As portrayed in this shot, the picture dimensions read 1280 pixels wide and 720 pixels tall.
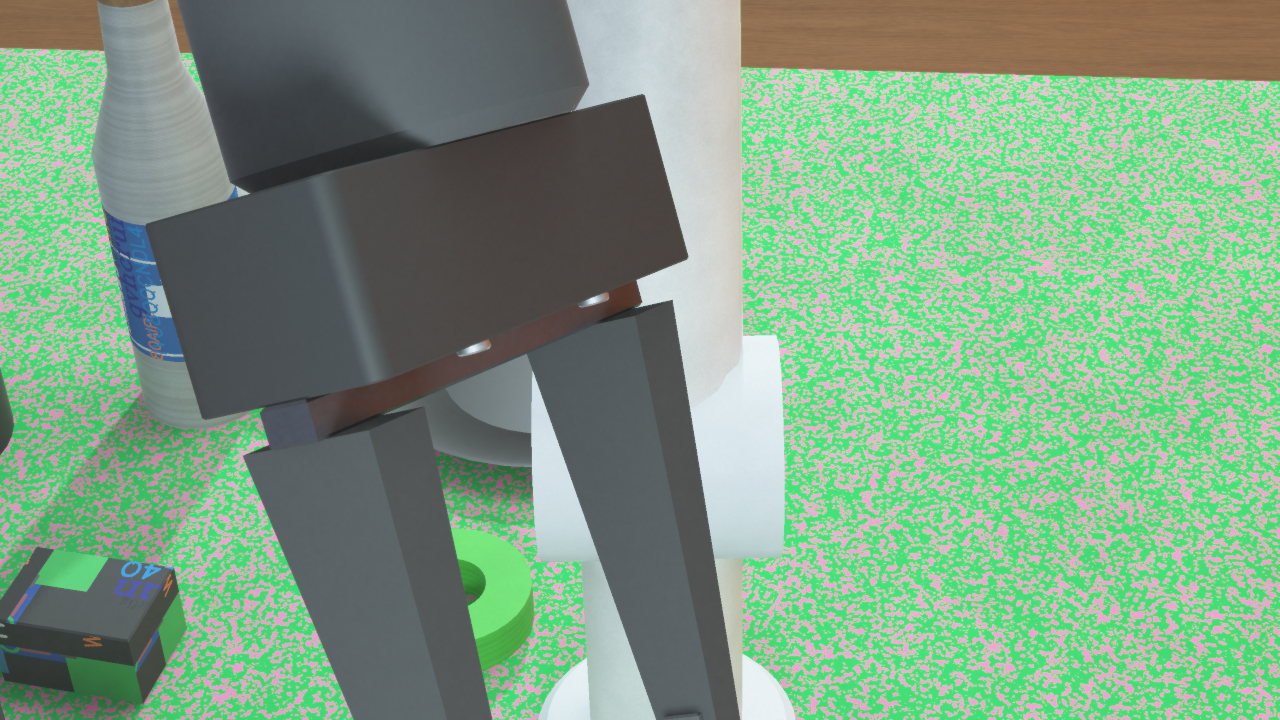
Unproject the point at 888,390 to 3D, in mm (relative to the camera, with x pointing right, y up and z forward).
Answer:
(118, -15, 1008)

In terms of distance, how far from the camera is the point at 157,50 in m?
0.897

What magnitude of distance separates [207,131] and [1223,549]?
1.566 ft

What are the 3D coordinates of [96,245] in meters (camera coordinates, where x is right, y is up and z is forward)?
(-0.289, 0.061, 1.126)

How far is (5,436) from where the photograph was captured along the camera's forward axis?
989 millimetres

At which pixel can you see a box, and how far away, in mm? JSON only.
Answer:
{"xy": [90, 624], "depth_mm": 842}

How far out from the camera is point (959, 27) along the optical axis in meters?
2.799

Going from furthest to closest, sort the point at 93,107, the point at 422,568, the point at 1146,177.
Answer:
1. the point at 93,107
2. the point at 1146,177
3. the point at 422,568

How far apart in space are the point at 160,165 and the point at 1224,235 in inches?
21.56

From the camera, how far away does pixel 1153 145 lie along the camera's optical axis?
117.8cm

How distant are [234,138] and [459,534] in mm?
613

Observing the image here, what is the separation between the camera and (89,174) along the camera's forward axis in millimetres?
1183

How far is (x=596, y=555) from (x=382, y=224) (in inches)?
16.96

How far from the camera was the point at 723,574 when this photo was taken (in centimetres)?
72.3

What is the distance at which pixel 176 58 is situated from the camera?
909 mm

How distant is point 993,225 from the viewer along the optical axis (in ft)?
3.669

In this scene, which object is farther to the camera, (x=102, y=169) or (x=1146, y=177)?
(x=1146, y=177)

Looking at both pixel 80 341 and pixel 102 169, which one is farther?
pixel 80 341
